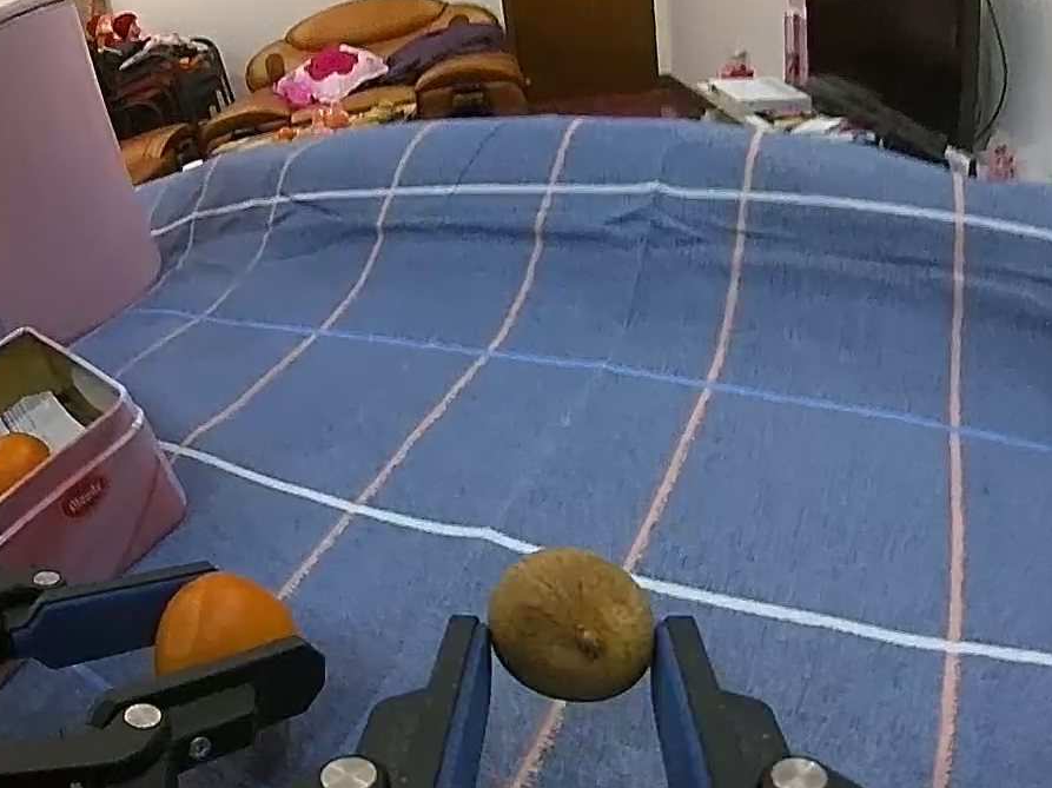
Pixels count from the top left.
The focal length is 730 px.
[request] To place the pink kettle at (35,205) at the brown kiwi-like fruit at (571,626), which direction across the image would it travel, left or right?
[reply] right
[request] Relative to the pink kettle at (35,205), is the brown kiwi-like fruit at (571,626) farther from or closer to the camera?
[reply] closer
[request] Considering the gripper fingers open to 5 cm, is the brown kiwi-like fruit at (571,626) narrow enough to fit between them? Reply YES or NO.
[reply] YES
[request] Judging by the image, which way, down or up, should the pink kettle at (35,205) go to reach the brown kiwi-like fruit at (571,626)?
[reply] down
